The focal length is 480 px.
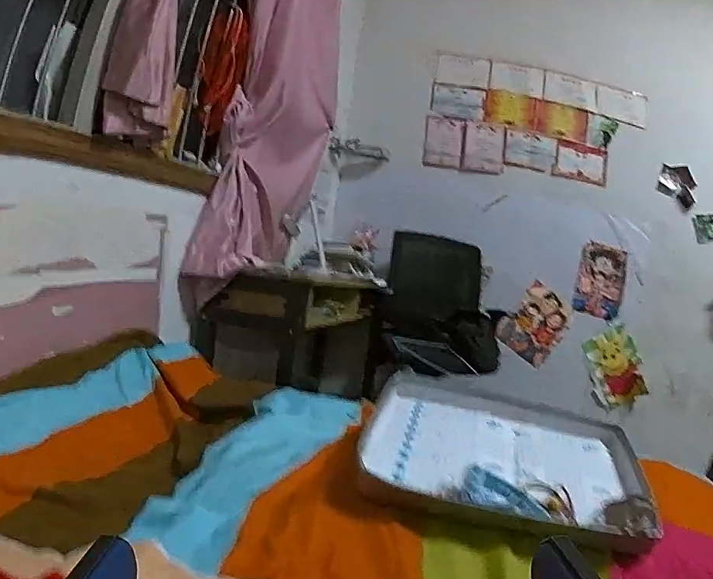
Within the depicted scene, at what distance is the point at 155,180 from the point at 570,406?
2079 millimetres

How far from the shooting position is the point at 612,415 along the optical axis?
211.4cm

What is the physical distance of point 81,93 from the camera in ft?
2.927

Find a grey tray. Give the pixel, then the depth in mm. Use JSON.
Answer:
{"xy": [402, 495], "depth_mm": 435}

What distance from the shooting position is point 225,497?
49.1cm

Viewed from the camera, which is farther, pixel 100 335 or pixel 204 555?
pixel 100 335

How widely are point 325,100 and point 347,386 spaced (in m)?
1.460

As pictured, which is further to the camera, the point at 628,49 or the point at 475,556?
the point at 628,49

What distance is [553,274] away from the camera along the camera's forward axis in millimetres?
2239

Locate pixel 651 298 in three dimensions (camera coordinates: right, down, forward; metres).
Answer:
(1.485, -0.040, 2.087)

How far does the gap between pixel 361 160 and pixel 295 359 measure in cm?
150.8

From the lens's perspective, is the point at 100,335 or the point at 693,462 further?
the point at 693,462

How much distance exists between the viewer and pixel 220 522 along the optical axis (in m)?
0.447

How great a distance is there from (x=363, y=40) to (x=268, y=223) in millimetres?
1499

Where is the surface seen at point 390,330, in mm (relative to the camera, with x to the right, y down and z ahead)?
(144, 174, 2033)

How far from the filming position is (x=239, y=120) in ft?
4.975

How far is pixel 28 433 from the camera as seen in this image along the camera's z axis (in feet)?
2.095

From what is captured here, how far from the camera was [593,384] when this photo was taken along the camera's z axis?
84.78 inches
